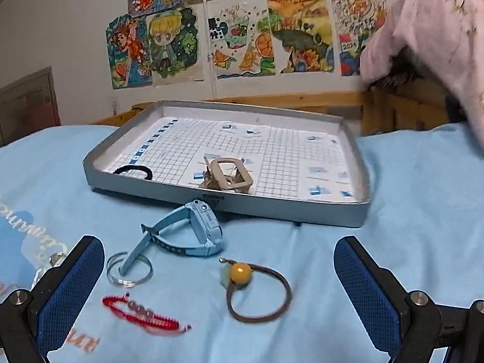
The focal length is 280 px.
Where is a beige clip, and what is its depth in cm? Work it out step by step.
Pixel: (240, 180)
Endpoints: (206, 172), (251, 177)
Size in pixels = √((251 - 206)² + (177 - 172)²) = 45 px
Physical size ≈ 5.0 cm
Distance = focal length · physical size / size in pixels = 280 · 5.0 / 45 = 31.1 cm
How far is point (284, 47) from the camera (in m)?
1.063
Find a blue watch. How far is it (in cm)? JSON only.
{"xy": [205, 225], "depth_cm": 26.1}
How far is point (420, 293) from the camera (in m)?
0.060
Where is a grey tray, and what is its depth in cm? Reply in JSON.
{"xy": [349, 214], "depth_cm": 25.4}
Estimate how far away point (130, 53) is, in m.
1.247
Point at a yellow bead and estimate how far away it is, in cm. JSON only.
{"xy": [240, 273], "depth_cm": 20.8}
